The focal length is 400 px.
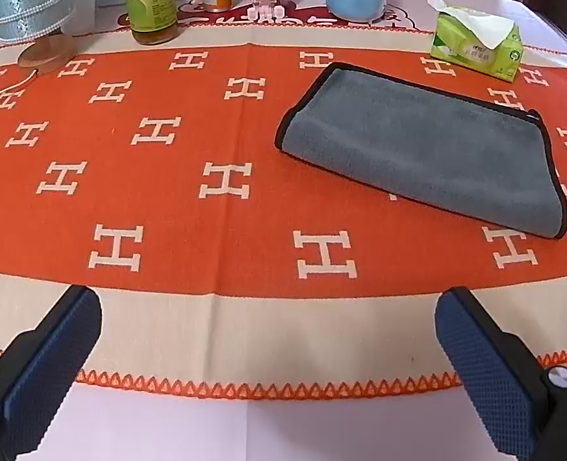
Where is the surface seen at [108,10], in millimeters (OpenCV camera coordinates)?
(-327, -402, 612)

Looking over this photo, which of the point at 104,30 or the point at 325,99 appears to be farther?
the point at 104,30

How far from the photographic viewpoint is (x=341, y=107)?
42.2 cm

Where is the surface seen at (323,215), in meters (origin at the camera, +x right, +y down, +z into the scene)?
(0.034, -0.013, 0.346)

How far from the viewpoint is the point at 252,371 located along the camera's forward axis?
0.266 meters

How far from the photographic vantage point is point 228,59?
496mm

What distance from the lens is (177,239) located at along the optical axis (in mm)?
328

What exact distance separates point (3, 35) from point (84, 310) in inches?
21.38

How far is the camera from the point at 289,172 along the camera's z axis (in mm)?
376

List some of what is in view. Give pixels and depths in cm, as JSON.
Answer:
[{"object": "orange H-patterned tablecloth", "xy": [162, 191], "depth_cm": 36.0}, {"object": "green tissue box", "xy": [477, 41], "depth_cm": 45.6}, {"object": "grey towel", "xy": [421, 146], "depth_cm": 38.7}]

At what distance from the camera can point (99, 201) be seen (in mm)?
350

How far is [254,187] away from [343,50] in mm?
283

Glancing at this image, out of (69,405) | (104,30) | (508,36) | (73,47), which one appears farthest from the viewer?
(104,30)

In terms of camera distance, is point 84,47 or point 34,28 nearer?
point 34,28

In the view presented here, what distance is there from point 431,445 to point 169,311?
0.214 metres

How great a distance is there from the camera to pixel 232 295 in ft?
0.985

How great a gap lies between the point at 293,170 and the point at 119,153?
182mm

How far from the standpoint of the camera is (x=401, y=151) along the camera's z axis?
38.0 cm
